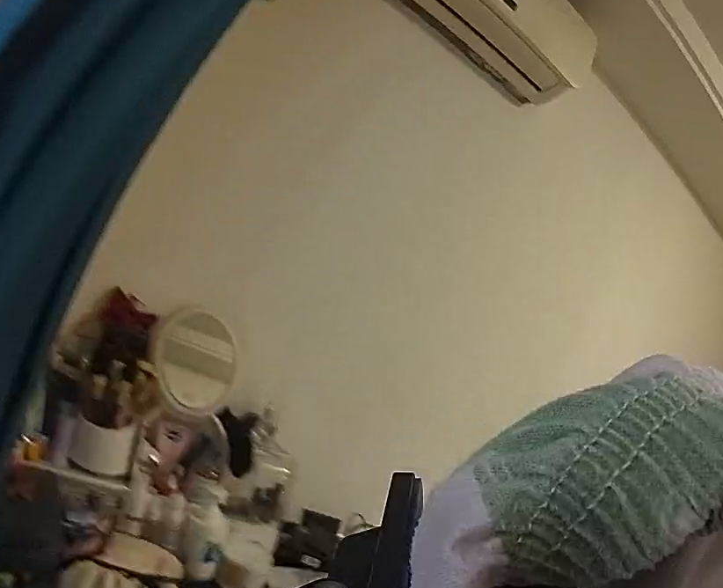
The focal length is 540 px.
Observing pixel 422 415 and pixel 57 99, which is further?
pixel 422 415

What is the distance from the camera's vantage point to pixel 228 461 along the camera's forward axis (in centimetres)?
101.7

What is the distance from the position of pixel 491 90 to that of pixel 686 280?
1238 millimetres

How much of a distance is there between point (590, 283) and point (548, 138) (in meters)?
0.499

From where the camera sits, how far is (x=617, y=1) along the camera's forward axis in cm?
115.8

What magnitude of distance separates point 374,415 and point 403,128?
718 mm

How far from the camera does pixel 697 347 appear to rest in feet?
6.696

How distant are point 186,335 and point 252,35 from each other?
654 mm

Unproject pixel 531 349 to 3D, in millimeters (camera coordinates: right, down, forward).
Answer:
(509, 166, 1556)

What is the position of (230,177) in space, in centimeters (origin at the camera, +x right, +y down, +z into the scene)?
(-28.0, -24.7, 110.6)

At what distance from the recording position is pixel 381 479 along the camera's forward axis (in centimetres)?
136.2

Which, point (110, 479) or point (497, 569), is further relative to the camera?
point (110, 479)

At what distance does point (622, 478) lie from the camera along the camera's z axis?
6.2 cm

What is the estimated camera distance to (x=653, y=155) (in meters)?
1.741

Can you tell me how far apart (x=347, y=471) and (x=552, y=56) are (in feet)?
3.811

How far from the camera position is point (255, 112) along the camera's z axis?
1.112 meters

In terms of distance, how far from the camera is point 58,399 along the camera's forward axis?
831mm

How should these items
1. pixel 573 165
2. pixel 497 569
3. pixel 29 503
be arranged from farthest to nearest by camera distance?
pixel 573 165, pixel 29 503, pixel 497 569

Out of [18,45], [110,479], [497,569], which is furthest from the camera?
[110,479]

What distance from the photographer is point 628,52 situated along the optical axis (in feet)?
4.364

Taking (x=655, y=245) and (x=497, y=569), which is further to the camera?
(x=655, y=245)

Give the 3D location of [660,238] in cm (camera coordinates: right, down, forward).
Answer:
(112.3, -22.8, 181.5)

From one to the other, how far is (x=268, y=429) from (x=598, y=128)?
135.7 cm
